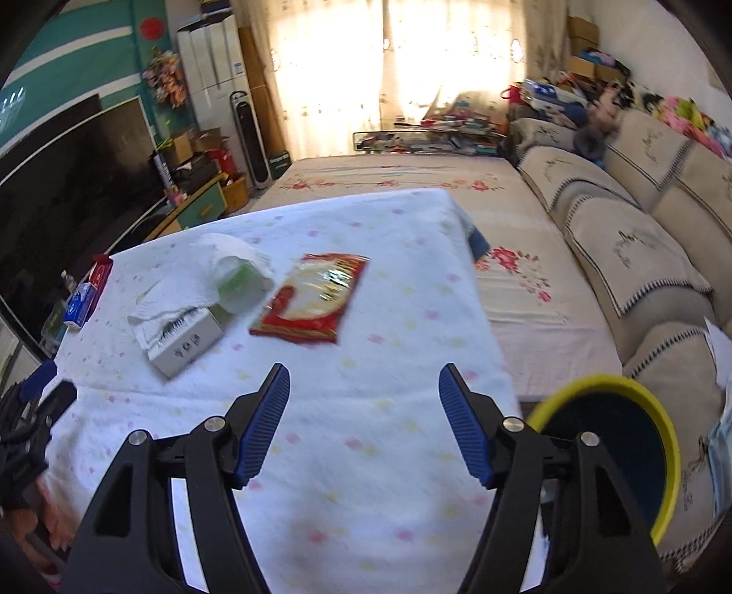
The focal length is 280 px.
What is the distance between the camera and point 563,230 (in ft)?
3.47

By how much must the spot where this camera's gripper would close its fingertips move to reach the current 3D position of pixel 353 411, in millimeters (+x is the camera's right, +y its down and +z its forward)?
(-8, 37, 46)

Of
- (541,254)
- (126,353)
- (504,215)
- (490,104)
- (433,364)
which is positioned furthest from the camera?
(490,104)

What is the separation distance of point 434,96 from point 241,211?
76.03 inches

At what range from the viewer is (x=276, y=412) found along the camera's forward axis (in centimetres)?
9.4

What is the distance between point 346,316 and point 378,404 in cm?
8.0

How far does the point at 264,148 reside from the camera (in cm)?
216.1

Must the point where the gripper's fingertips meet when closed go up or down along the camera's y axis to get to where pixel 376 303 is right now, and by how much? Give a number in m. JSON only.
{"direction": "up", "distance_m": 0.033}

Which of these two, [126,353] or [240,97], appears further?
[240,97]

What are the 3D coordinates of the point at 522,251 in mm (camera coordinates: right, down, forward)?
(674, -202, 1050)

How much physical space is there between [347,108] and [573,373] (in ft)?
8.49

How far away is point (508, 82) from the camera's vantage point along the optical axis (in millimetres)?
1657

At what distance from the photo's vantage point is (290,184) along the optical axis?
1838mm

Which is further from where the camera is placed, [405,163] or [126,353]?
[405,163]

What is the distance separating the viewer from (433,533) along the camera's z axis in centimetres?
11.5

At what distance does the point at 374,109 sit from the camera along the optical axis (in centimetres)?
213.3

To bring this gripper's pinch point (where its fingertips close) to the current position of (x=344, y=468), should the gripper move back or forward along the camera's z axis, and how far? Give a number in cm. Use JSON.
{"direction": "forward", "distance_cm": 2.0}

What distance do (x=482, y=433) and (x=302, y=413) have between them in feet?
0.44

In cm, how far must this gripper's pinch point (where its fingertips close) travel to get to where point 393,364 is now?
7.0

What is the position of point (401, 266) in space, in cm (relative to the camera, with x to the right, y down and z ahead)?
(3.5, -3.0, 25.7)

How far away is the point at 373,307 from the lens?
0.23m

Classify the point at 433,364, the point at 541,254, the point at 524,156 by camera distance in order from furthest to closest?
the point at 524,156 → the point at 541,254 → the point at 433,364

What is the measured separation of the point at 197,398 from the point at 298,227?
21.1cm

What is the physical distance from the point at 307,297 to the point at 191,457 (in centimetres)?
18.1

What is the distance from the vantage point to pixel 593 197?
84.4 centimetres

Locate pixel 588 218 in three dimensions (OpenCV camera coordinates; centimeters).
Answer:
(90.5, -32.7, 82.8)

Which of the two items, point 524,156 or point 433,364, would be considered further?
point 524,156
